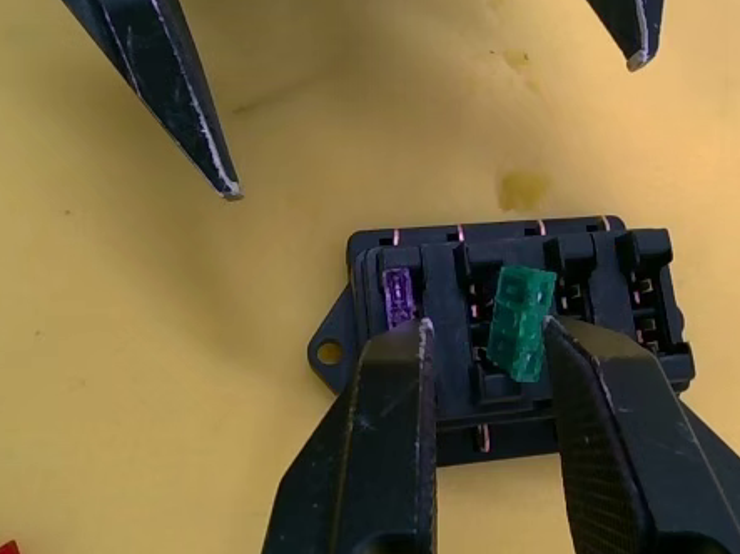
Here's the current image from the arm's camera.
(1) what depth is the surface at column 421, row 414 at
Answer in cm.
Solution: In this image, the depth of the surface at column 421, row 414 is roughly 6.9 centimeters.
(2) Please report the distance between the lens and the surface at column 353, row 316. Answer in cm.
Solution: In this image, the depth of the surface at column 353, row 316 is roughly 14.3 centimeters.
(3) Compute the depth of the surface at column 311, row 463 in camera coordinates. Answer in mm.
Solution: The camera sees the surface at column 311, row 463 at a depth of 68 millimeters.
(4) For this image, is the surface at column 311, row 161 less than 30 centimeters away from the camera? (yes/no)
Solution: Yes
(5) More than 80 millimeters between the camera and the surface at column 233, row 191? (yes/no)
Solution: Yes
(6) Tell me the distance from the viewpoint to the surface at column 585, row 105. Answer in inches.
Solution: The range from the camera to the surface at column 585, row 105 is 6.5 inches.
